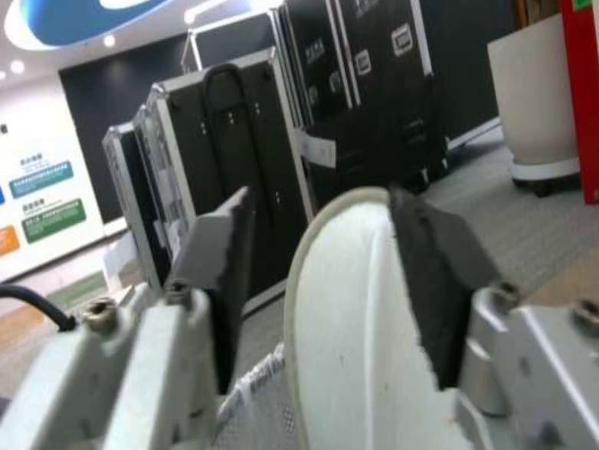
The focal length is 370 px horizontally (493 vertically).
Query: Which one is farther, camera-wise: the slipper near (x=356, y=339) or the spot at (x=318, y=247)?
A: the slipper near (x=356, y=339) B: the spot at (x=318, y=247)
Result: B
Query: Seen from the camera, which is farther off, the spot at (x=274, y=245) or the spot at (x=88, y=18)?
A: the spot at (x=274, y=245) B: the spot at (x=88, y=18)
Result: B
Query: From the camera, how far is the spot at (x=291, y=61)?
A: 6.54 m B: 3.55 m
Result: B
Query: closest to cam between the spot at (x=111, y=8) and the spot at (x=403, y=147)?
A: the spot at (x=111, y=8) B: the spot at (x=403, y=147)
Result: B
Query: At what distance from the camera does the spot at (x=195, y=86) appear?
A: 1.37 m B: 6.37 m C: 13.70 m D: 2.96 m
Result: A
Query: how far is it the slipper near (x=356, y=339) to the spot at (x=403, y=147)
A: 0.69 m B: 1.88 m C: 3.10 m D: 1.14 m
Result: B
